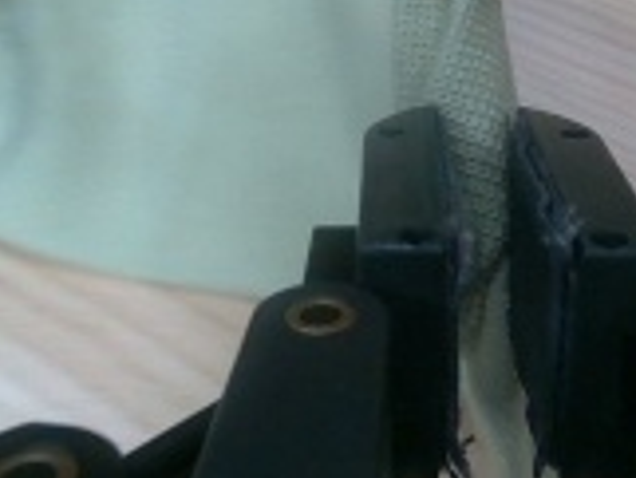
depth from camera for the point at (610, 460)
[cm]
8.1 cm
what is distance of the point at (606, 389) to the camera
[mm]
79 mm
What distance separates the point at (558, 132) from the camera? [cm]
10.3 cm
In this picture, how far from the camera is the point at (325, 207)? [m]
0.169 m
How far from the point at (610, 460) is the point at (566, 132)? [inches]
1.6 in
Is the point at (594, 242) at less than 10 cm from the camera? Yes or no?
yes
